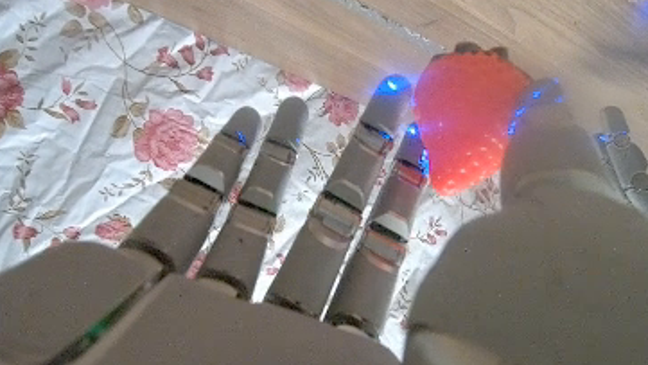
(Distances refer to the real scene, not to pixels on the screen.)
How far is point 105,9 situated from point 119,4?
0.72 inches

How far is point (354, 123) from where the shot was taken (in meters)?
0.66

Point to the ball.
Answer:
(469, 137)

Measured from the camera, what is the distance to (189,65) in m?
0.55

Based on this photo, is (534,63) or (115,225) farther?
(115,225)

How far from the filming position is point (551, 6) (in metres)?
0.28

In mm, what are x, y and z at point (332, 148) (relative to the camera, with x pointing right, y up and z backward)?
(14, 48, -639)

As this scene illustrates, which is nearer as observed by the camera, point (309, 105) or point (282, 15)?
point (282, 15)

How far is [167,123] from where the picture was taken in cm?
54.5

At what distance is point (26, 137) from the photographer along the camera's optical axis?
0.48 meters

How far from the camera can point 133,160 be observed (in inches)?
20.90

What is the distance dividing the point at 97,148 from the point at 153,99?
0.09 meters

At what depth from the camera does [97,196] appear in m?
0.52

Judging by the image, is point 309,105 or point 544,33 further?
point 309,105

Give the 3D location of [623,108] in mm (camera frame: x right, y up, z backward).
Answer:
(302, 67, -413)

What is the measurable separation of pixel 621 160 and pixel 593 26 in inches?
3.61

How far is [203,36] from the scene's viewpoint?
559mm

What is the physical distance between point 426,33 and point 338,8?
0.270 feet
